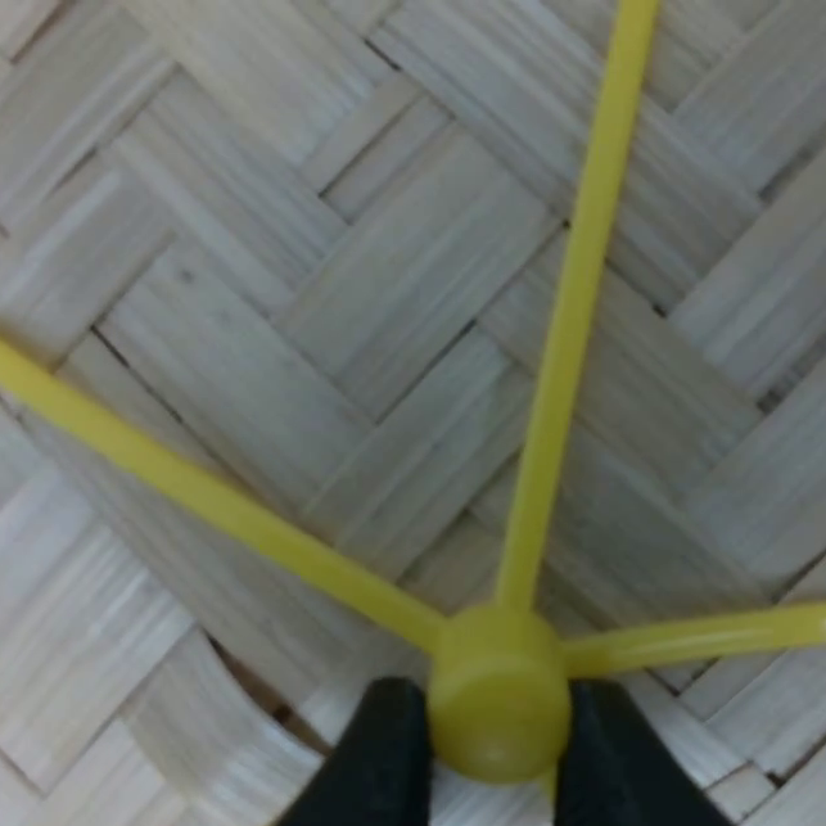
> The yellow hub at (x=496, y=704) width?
0.013 m.
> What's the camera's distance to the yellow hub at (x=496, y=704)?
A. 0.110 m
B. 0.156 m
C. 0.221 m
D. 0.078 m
A
